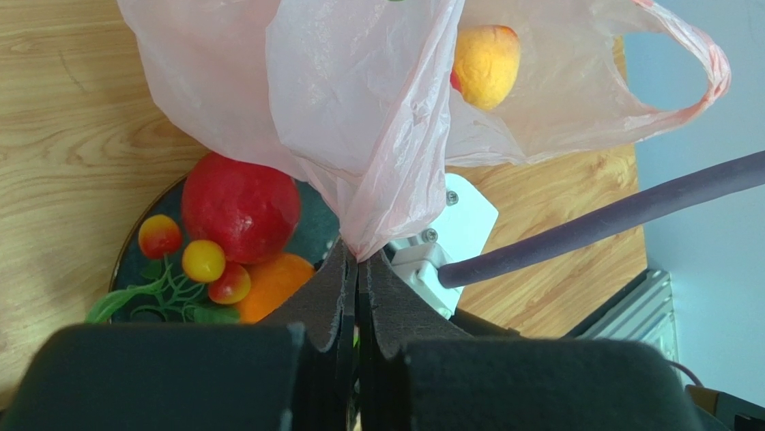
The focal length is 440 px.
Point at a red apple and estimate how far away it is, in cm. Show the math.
Pixel: (241, 208)
Edge pixels: (181, 197), (295, 228)
Span in the image = sqrt((295 - 181)**2 + (228 - 197)**2) = 118 px
Real span ~ 7.3 cm
Distance from the camera = focal length * real span / span in the image = 440 * 7.3 / 118 = 27.2 cm
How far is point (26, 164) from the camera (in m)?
0.270
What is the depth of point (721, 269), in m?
0.687
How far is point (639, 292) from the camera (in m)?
0.714
